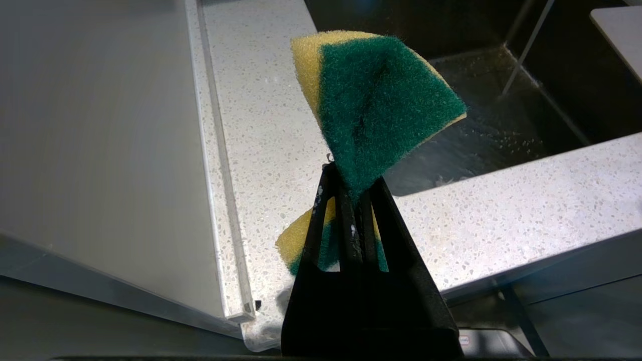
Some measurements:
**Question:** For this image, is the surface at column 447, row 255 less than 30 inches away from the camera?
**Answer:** yes

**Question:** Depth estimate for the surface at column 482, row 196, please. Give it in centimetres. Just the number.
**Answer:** 36.2

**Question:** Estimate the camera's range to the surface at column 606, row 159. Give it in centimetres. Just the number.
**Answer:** 38.7

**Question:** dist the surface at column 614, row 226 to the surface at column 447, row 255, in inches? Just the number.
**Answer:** 7.4

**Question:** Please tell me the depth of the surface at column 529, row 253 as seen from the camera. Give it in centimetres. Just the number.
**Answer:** 33.1

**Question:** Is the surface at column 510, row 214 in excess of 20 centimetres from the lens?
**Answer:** yes

